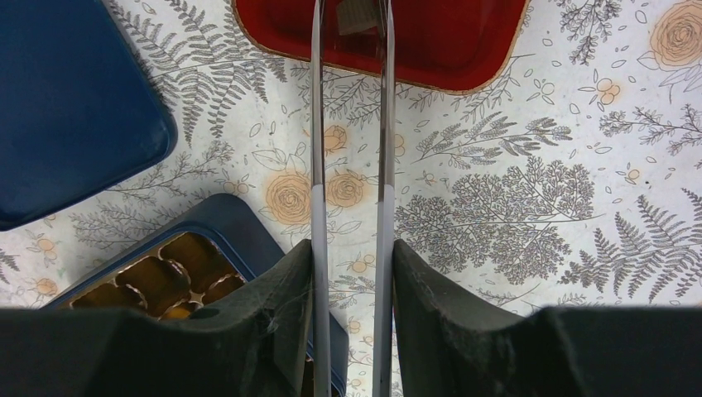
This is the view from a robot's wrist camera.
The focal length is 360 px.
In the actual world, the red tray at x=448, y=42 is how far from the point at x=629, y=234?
20.5 cm
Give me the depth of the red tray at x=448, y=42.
22.7 cm
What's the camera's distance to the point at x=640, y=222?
27.1 cm
